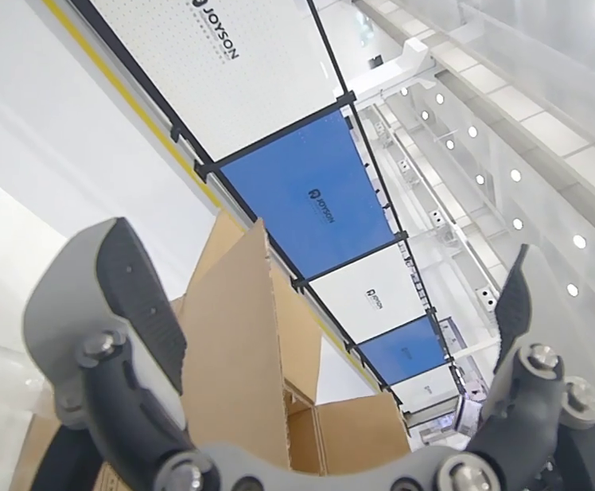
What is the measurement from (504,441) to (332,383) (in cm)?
352.6

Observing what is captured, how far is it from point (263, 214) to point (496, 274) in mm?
5225

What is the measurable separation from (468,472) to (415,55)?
7.788 metres

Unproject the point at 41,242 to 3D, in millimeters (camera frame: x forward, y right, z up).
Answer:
(441, -288, 4)

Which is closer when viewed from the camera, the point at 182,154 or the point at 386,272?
the point at 182,154

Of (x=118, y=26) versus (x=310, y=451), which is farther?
(x=118, y=26)

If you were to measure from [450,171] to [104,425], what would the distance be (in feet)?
26.281

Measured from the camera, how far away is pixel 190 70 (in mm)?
2138

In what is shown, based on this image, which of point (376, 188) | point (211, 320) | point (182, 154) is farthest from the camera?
point (376, 188)

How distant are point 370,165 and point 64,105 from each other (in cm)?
188.6

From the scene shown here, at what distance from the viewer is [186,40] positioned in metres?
2.033

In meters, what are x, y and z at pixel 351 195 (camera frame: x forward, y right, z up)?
(2.885, 0.422, 0.385)

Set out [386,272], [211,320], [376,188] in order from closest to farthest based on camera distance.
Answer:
[211,320]
[376,188]
[386,272]

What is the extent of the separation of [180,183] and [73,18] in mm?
961

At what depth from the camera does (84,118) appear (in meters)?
1.665

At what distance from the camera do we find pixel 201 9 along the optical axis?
1.931 meters

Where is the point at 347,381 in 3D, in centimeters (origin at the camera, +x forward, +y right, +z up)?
(387.2, 50.8, -137.8)

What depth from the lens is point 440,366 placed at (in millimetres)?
4714

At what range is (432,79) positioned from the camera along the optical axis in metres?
6.950

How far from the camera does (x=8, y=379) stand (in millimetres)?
352

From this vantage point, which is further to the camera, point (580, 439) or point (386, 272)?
point (386, 272)

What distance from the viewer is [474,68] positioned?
6.218 metres

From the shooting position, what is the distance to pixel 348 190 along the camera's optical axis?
112.12 inches
